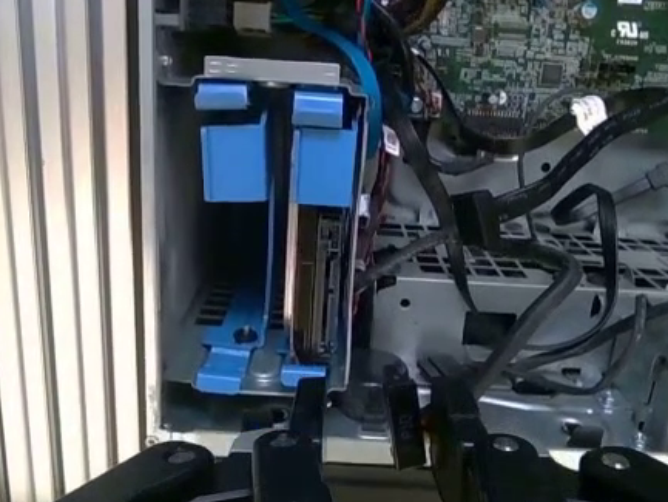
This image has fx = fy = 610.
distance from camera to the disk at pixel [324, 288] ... 0.224 meters
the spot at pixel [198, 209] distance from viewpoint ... 0.275 meters
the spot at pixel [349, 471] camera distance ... 0.229 meters
